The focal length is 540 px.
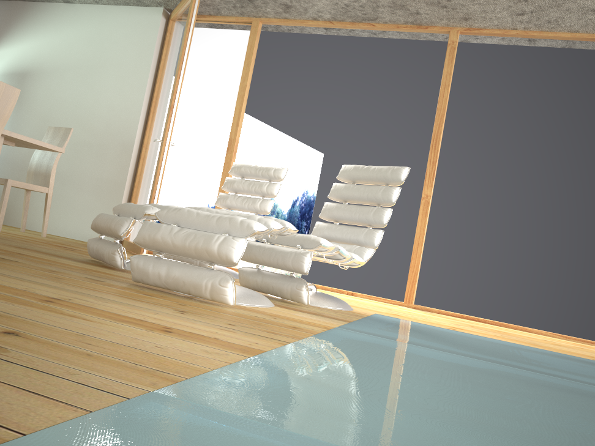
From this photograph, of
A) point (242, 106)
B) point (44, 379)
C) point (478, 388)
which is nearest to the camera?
point (44, 379)

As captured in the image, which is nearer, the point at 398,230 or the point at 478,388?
the point at 478,388

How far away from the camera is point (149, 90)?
17.8 ft

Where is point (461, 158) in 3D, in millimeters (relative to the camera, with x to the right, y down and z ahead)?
(1385, -547, 4556)

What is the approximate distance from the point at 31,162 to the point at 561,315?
473cm

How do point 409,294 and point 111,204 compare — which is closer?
point 409,294

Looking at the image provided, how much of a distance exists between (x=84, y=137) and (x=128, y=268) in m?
2.85

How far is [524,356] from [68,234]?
4.46 metres

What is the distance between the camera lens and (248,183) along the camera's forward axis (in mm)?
4598

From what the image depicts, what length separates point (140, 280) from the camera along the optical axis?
8.07 ft

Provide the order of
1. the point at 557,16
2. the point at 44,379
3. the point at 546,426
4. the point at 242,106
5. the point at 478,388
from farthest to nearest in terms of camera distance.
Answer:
the point at 242,106, the point at 557,16, the point at 478,388, the point at 546,426, the point at 44,379

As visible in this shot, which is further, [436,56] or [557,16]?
[436,56]

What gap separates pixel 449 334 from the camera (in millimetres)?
2935

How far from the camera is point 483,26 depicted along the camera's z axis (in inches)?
179

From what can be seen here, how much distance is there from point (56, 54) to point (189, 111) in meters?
17.8

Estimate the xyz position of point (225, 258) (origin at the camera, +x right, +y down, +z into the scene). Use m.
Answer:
(-0.30, 0.15, 2.28)

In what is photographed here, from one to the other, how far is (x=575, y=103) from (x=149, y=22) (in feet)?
13.3

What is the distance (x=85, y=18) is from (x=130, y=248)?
8.53ft

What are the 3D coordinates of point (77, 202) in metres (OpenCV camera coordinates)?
(-2.21, -0.21, 5.46)

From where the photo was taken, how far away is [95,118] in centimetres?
550

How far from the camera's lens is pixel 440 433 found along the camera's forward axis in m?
1.03

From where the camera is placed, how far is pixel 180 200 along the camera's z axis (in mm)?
23394

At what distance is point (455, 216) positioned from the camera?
4523mm
